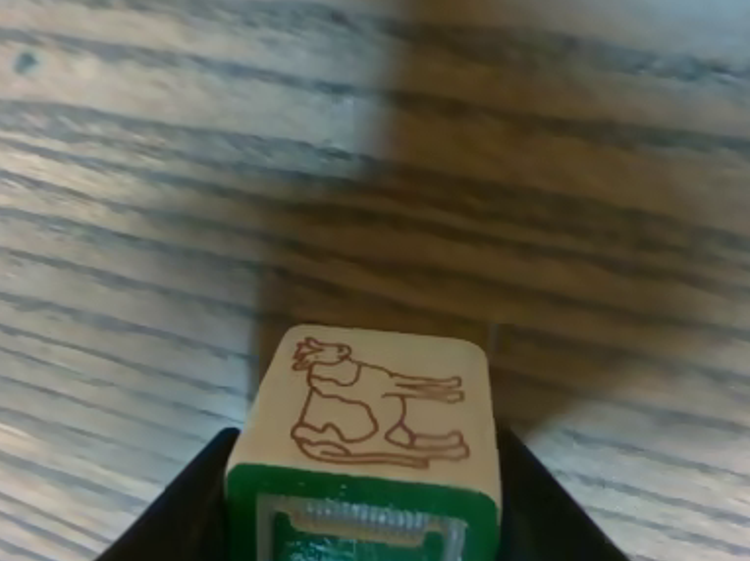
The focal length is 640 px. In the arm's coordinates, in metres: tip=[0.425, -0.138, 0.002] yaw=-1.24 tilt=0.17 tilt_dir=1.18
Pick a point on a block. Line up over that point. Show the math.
Block: pixel (364, 485)
Spot straight below the gripper: (349, 464)
Gap right in the picture ~ 0.005 m
Gap up in the picture ~ 0.015 m (as if seen from straight overhead; perspective puts the point's pixel below the landing spot)
Picture right, in the arm's axes = (cos(yaw), sin(yaw)) = (cos(-1.24), sin(-1.24)) = (0.325, -0.946)
Picture up, in the arm's axes = (-sin(yaw), cos(yaw)) = (0.946, 0.325)
Move = gap right * picture right + gap up * picture up = 0.005 * (0.325, -0.946) + 0.015 * (0.946, 0.325) = (0.016, 0.000) m
Goal = tip + move = (0.425, -0.138) + (0.016, 0.000) = (0.441, -0.138) m
Distance to move = sqrt(0.016**2 + 0.000**2) = 0.016 m
Lined up before moving (within 0.02 m)? 0.016 < 0.02, so yes
